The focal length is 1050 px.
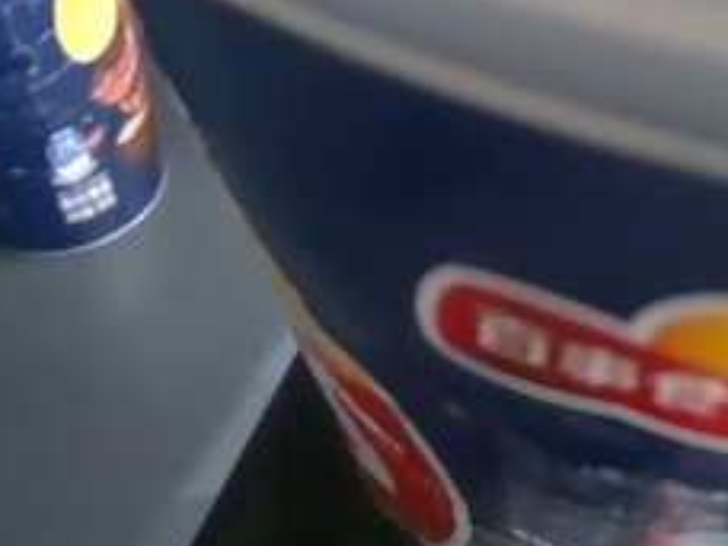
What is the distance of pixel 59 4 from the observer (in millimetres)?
284

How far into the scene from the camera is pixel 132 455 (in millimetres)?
299

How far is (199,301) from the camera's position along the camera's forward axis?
1.092ft

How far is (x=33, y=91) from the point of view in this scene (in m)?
0.299

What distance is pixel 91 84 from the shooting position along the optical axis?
0.306 metres

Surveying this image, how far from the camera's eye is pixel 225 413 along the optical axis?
0.307m

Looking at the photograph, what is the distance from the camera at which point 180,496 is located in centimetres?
29.1
